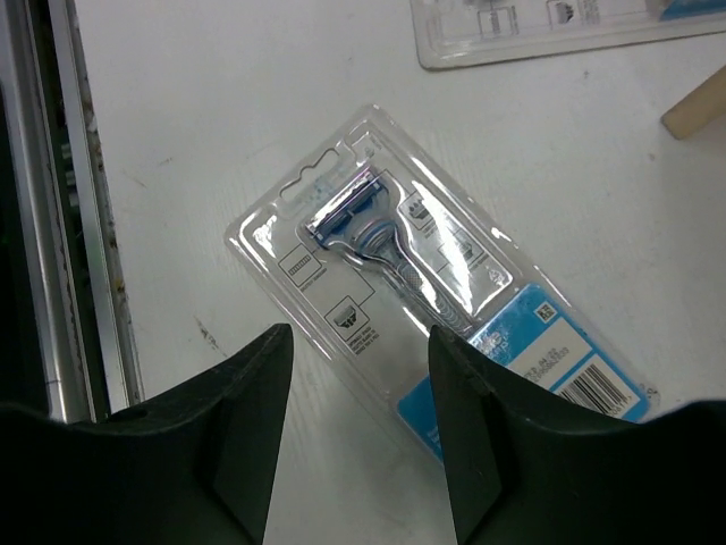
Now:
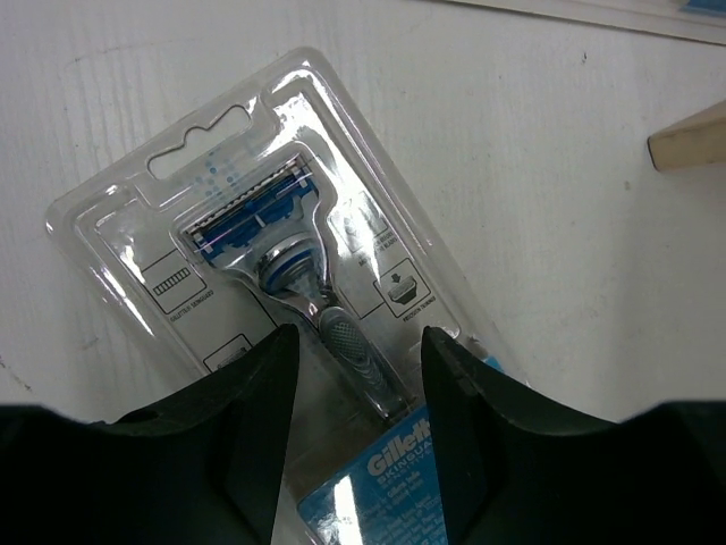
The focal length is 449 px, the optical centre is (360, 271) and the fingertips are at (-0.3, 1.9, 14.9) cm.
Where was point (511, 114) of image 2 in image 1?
[533, 125]
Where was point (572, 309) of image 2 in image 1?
[627, 263]
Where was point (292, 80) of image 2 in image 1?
[360, 124]
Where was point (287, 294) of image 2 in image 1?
[374, 259]
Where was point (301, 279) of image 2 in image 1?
[382, 248]
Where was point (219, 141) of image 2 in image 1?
[321, 172]
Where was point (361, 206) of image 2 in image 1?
[422, 198]
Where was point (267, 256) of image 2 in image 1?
[358, 235]
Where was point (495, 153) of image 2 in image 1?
[528, 156]
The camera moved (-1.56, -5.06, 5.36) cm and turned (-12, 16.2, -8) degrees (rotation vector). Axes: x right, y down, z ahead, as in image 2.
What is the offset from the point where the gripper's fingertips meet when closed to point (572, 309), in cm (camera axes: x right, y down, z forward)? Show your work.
In image 1: (627, 263)
Lens distortion: small
With the camera's turn undone = (627, 263) rotated by (12, -16.2, 8) degrees = (484, 199)
Disparity in y = 199 − 309 = -110 px
Pixels from centre = 199 − 271 = -72 px
Depth = (focal length × move down − pixels from centre × move ahead) / disparity = (449 × (-5.06) − (-72) × 5.36) / (-110) = (-2271.94 − (-385.92)) / (-110) = -1886.02 / (-110) = 17.1 cm
Right of the camera = (x − centre x) × depth / focal length = (572 − 360) × 17.1 / 449 = 8.1 cm
Down from the camera = (y − centre y) × depth / focal length = (309 − 271) × 17.1 / 449 = 1.4 cm
Offset = (right, down, depth) − fingertips = (8.1, 1.4, 17.1) − (-0.3, 1.9, 14.9) = (8.4, -0.5, 2.2) cm
Between the fingers? no
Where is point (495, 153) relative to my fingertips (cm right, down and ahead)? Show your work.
In image 1: (528, 156)
Lens distortion: small
With the camera's turn undone = (528, 156) rotated by (12, -16.2, 8) degrees = (421, 77)
Disparity in y = 77 − 153 = -76 px
Pixels from centre = 77 − 271 = -194 px
Depth = (focal length × move down − pixels from centre × move ahead) / disparity = (449 × (-5.06) − (-194) × 5.36) / (-76) = (-2271.94 − (-1039.84)) / (-76) = -1232.1 / (-76) = 16.2 cm
Right of the camera = (x − centre x) × depth / focal length = (495 − 360) × 16.2 / 449 = 4.9 cm
Down from the camera = (y − centre y) × depth / focal length = (153 − 271) × 16.2 / 449 = -4.3 cm
Offset = (right, down, depth) − fingertips = (4.9, -4.3, 16.2) − (-0.3, 1.9, 14.9) = (5.2, -6.2, 1.3) cm
Between the fingers? no
